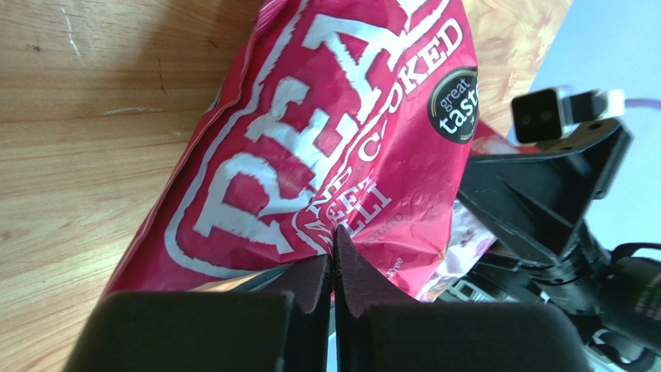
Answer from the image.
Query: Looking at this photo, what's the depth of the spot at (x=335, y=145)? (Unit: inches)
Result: 4.4
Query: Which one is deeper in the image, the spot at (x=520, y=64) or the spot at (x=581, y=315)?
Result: spot at (x=520, y=64)
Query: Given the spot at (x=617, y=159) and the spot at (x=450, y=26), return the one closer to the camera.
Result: spot at (x=450, y=26)
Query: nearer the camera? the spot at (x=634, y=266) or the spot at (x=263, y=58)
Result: spot at (x=263, y=58)
